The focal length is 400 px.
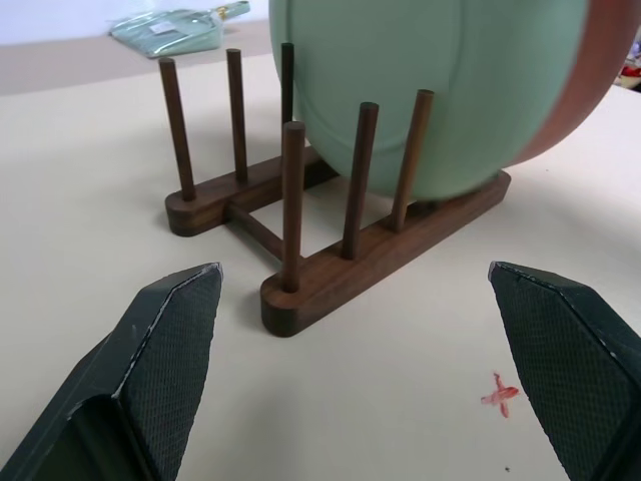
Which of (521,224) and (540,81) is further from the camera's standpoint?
(521,224)

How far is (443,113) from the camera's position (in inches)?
7.33

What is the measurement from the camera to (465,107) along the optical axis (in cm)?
17.9

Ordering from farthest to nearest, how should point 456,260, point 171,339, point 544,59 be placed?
point 456,260, point 544,59, point 171,339

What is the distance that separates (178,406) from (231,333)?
110 mm

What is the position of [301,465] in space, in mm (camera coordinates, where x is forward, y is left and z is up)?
(133, 7, -76)

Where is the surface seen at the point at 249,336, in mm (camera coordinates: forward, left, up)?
(181, 33, -43)

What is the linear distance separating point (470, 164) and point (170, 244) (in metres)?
0.170

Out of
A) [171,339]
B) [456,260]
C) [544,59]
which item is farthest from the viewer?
[456,260]

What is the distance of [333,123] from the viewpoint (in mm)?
245

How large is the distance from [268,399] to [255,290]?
6.4cm

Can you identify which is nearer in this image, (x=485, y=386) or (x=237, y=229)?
(x=485, y=386)

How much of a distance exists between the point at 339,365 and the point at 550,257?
6.20 inches

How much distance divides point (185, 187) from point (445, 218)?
0.161 metres

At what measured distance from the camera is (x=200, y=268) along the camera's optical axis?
0.311 feet

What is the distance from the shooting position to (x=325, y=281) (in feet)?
0.640

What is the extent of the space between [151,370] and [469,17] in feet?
0.568

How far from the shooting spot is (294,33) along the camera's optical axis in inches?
9.43

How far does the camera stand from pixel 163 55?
0.526 metres

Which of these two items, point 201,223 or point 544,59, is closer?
point 544,59

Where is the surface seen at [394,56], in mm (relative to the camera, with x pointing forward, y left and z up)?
(195, -36, 93)

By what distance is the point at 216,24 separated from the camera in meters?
0.592

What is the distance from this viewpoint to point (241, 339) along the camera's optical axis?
0.589 ft
